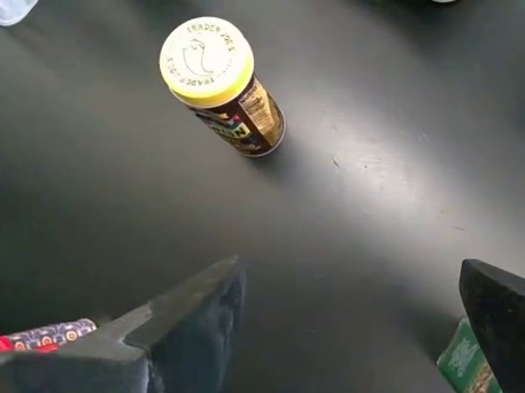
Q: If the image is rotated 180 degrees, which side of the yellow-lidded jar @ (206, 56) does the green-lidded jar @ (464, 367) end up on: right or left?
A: left
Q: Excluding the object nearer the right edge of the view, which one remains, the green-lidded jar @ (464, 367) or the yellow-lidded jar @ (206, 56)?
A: the yellow-lidded jar
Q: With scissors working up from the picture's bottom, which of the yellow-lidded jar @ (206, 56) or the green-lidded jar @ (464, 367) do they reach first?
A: the green-lidded jar
